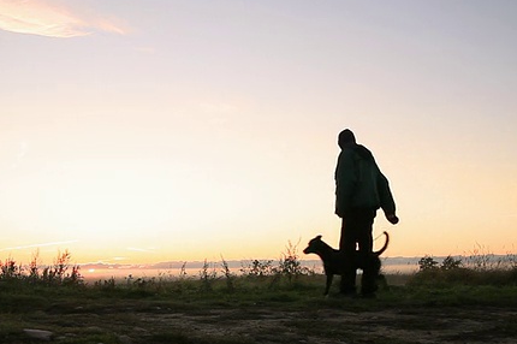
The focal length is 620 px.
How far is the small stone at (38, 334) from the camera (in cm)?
598.8
